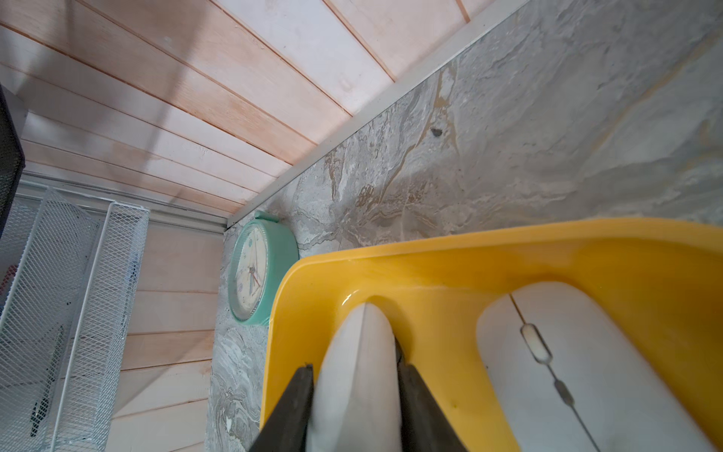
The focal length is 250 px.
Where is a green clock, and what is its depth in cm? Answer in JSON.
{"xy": [264, 256], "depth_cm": 29.3}
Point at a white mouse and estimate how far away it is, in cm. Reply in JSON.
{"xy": [583, 396], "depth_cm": 9.5}
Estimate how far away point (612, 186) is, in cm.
11.9
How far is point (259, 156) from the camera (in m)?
0.370
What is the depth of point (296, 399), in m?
0.074
